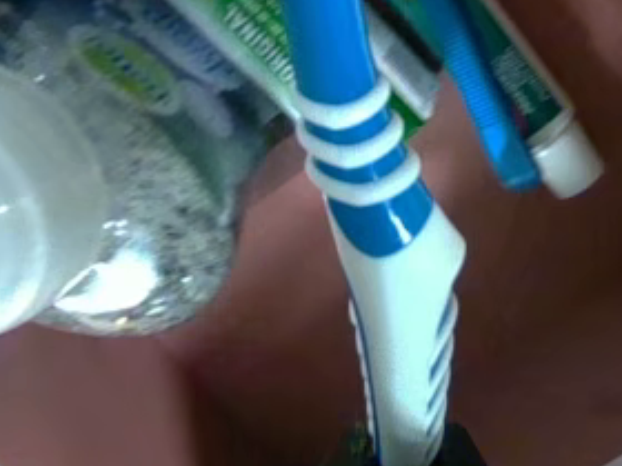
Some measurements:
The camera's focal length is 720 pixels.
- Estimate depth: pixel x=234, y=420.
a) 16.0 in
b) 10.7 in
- b)
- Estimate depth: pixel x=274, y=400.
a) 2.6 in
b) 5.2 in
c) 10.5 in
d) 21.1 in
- c)
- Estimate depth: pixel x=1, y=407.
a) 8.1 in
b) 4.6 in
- a)
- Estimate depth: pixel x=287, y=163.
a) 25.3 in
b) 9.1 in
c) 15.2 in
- b)
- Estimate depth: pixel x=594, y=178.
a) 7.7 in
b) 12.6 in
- a)
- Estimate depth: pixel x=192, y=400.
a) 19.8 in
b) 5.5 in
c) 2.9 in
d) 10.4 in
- d)
